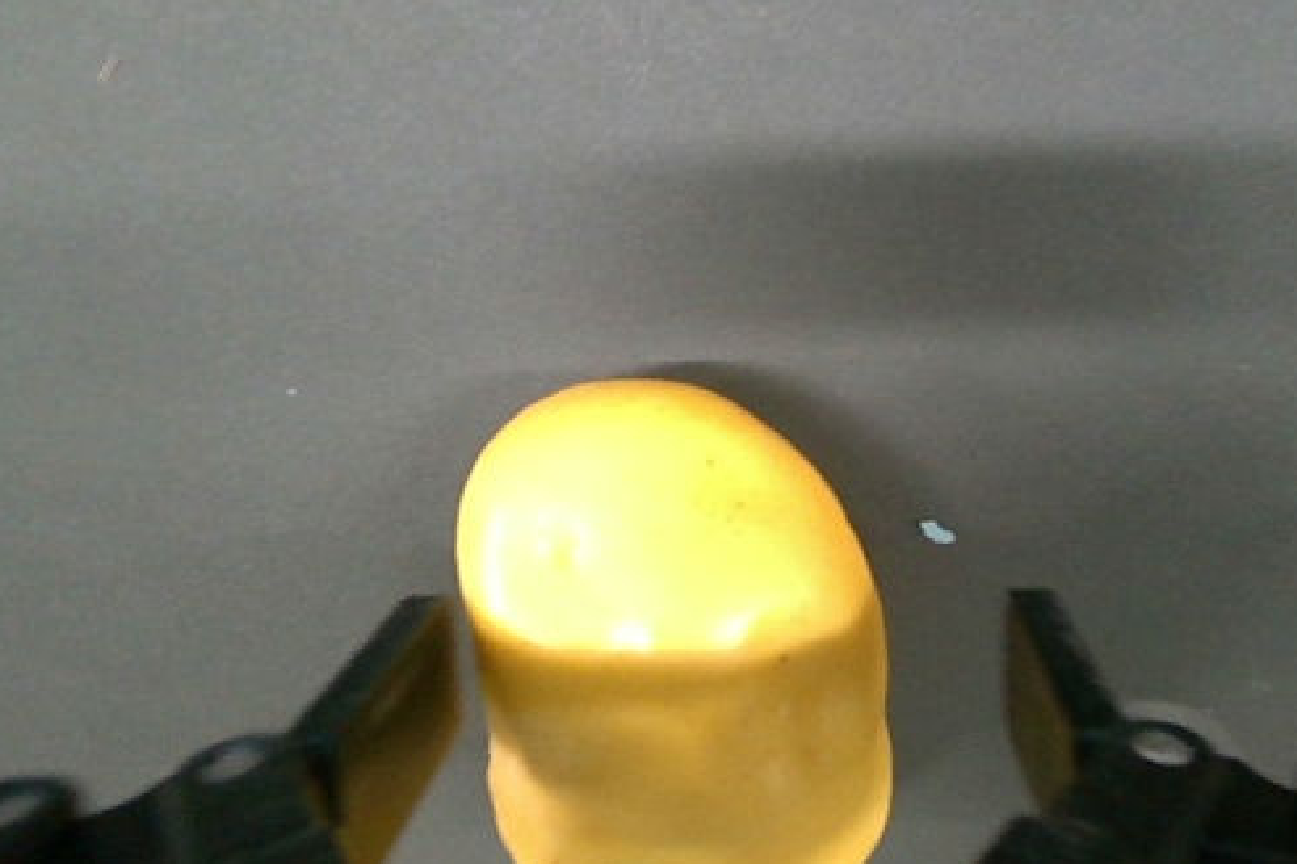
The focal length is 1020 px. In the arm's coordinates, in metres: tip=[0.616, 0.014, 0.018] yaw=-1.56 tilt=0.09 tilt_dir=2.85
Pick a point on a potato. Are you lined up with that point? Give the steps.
Potato: pixel (673, 652)
Where the gripper would land: (734, 666)
Offset right in the picture ~ -0.005 m
Offset up in the picture ~ 0.020 m
Picture right, in the arm's axes = (cos(yaw), sin(yaw)) = (cos(-1.56), sin(-1.56)) = (0.011, -1.000)
Picture up, in the arm's axes = (-sin(yaw), cos(yaw)) = (1.000, 0.011)
Move = offset right * picture right + offset up * picture up = -0.005 * (0.011, -1.000) + 0.020 * (1.000, 0.011) = (0.020, 0.005) m
Goal = tip + move = (0.616, 0.014) + (0.020, 0.005) = (0.636, 0.019) m
Length of the move = sqrt(0.020**2 + 0.005**2) = 0.021 m
Lined up (within 0.02 m)? 0.021 >= 0.02, so no
